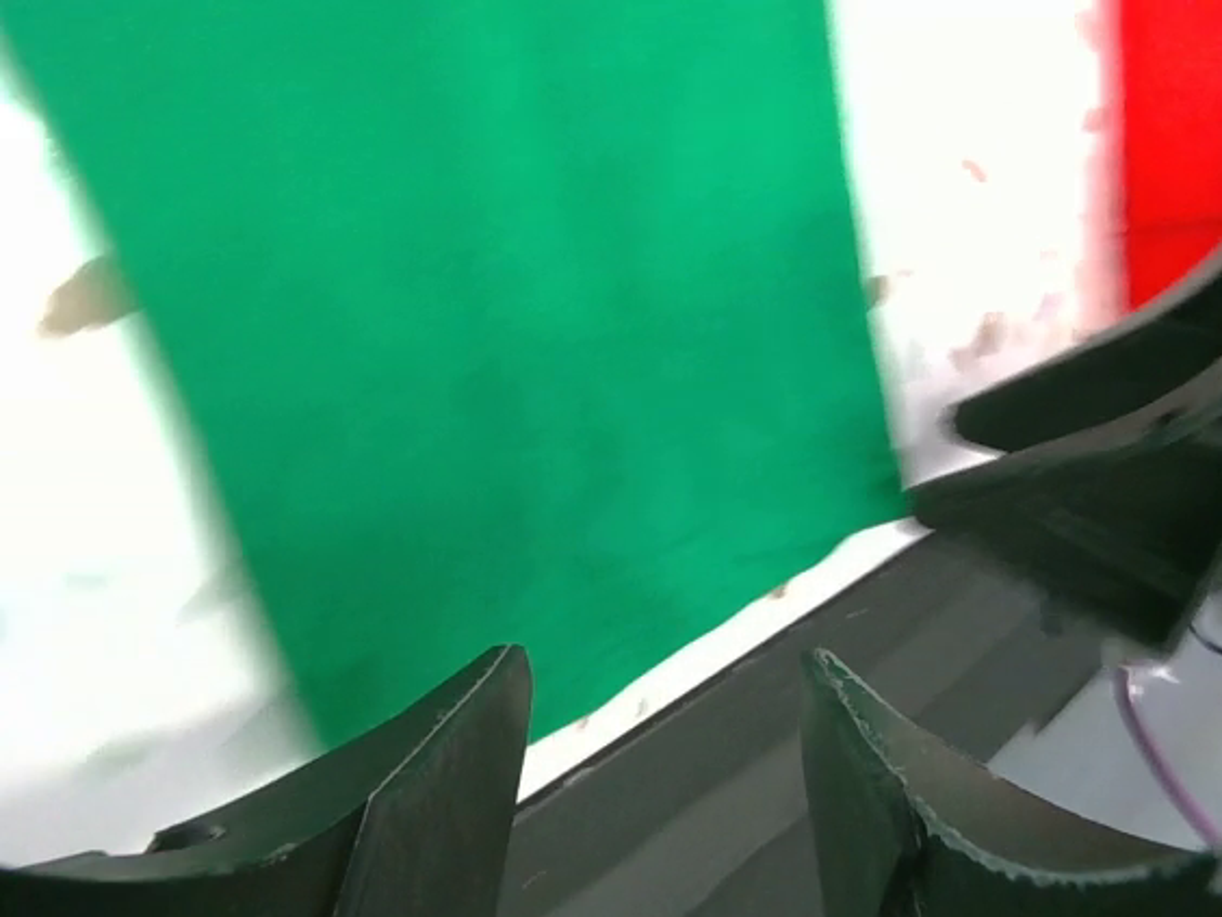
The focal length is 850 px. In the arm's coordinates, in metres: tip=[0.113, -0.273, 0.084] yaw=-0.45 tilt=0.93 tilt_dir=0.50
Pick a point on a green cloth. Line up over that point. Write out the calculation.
Green cloth: at (492, 276)
Where the gripper would land: (485, 596)
Error right in the picture ≈ 0.002 m
Error up in the picture ≈ 0.076 m
Picture right, in the arm's axes = (cos(yaw), sin(yaw)) = (cos(-0.45), sin(-0.45)) = (0.900, -0.435)
Picture up, in the arm's axes = (-sin(yaw), cos(yaw)) = (0.435, 0.900)
Move = error right · picture right + error up · picture up = 0.002 · (0.900, -0.435) + 0.076 · (0.435, 0.900) = (0.035, 0.068) m
Target = tip + move = (0.113, -0.273) + (0.035, 0.068) = (0.148, -0.205) m
Distance to move = √(0.035² + 0.068²) = 0.076 m
Already lined up (within 0.02 m)? 0.076 ≥ 0.02, so no
